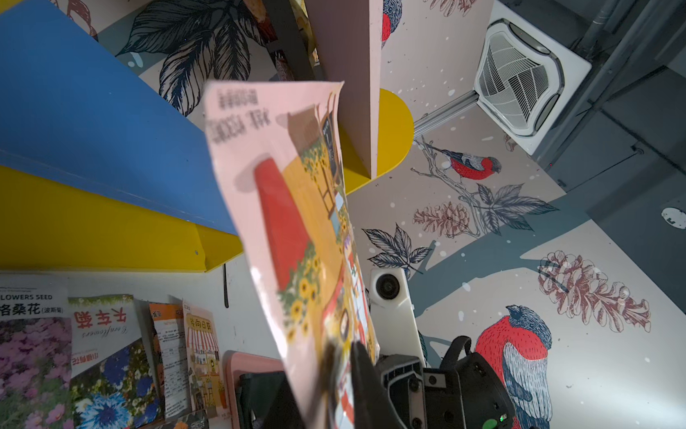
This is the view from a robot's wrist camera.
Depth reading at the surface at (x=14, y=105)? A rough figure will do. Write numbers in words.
Seventeen centimetres.
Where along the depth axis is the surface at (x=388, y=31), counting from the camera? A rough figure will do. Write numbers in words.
Sixty-eight centimetres.
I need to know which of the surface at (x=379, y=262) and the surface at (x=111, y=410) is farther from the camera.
The surface at (x=379, y=262).
